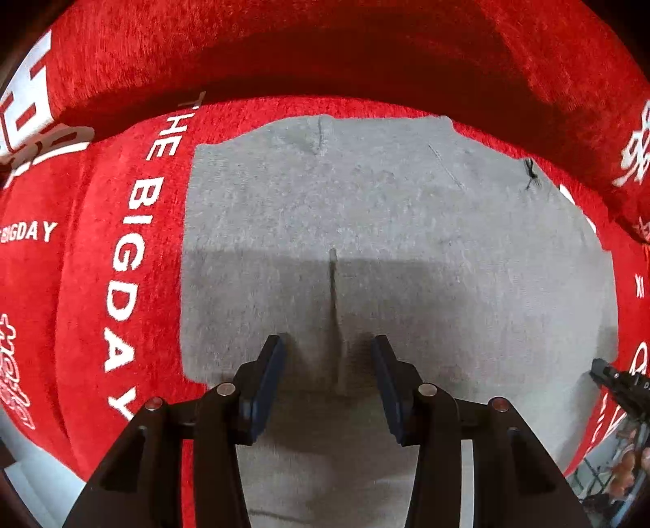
Which is farther away in this picture, the spot at (274, 195) or the spot at (142, 141)?
Answer:
the spot at (142, 141)
How do the spot at (134, 261) and the spot at (326, 426) compare, which is closer to the camera?
Answer:
the spot at (326, 426)
Find the distance between the spot at (463, 301) and the camera. (Unit: centimetres)
Answer:
15.7 cm
Would you say the spot at (514, 325) or the spot at (215, 373) is farther from the camera?
Answer:
the spot at (514, 325)
How far do you reckon the spot at (274, 195) is from the spot at (463, 301) (centimetres)?
Answer:
15.4 cm
